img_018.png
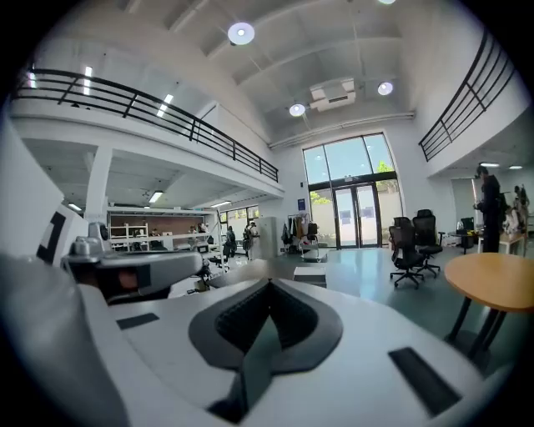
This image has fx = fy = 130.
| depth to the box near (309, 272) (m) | 0.93 |
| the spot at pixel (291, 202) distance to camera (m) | 5.09 |
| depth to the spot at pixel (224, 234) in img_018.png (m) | 7.15 |
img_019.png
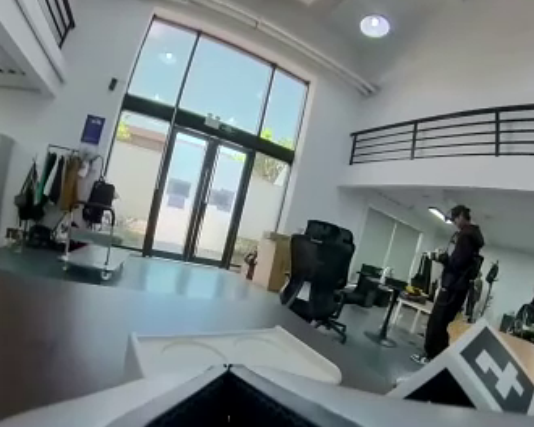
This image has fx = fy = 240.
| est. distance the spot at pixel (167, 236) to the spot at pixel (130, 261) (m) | 0.92 |
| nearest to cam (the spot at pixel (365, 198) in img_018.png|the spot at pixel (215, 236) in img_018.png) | spot at pixel (365, 198) in img_018.png |
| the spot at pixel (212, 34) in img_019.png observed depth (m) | 4.22 |
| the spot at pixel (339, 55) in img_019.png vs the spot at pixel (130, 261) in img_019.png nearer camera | spot at pixel (130, 261) in img_019.png |
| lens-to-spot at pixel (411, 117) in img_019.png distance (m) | 4.41 |
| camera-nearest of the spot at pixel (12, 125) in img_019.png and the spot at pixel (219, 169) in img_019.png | spot at pixel (12, 125) in img_019.png |
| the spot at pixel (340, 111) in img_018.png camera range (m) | 3.80 |
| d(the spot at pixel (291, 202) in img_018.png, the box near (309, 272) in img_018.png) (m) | 4.31 |
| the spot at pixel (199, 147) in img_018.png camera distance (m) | 2.09 |
